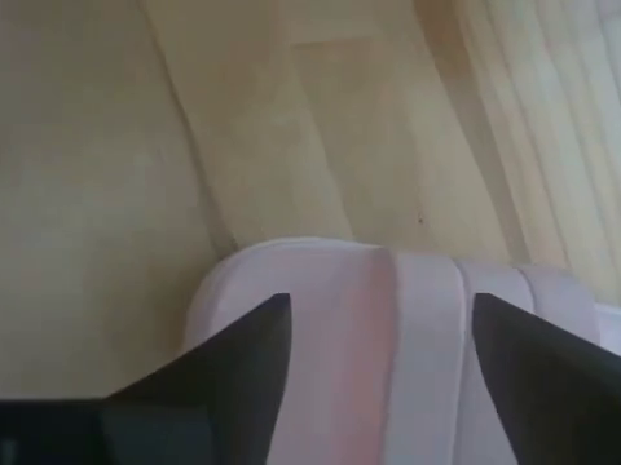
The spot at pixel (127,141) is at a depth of 136 mm.
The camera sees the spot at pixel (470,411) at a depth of 112 mm.
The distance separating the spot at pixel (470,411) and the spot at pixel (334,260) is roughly 58 mm.
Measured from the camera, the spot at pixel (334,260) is 130 mm away.
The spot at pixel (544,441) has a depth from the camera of 72 mm.
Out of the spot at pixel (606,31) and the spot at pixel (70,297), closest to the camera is the spot at pixel (70,297).
